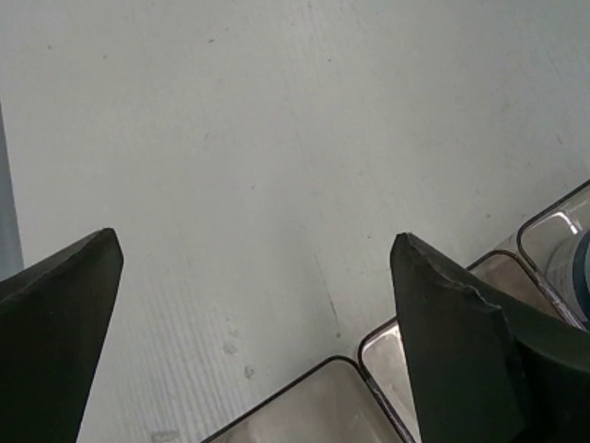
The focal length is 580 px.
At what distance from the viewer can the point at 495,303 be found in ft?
0.324

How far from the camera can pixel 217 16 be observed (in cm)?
34.1

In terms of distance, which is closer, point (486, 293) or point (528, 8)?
point (486, 293)

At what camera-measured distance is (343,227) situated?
0.305m

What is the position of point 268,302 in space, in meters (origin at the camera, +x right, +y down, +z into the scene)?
(-0.014, 0.041, 0.299)

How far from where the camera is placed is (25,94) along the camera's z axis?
13.34 inches

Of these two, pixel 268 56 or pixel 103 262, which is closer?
pixel 103 262

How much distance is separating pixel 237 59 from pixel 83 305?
0.787ft

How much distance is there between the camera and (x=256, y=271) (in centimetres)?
30.3

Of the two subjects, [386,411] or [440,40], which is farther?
[440,40]

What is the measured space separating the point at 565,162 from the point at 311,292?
0.150 m

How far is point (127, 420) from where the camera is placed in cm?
29.1

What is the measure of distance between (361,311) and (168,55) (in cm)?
18.6

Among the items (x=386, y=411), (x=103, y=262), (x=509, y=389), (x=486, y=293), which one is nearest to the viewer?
(x=509, y=389)

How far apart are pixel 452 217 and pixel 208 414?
0.158 meters

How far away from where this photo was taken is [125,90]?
0.334m

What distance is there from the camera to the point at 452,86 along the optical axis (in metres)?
0.319

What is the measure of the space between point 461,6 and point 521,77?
55 mm

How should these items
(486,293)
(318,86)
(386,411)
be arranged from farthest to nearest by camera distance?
1. (318,86)
2. (386,411)
3. (486,293)

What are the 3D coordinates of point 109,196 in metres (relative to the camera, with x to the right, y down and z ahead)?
(-0.104, -0.014, 0.319)

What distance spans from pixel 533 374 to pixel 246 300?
0.235 meters

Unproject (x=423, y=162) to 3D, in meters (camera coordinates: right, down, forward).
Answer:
(0.068, -0.032, 0.310)

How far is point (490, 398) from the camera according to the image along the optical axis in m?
0.085
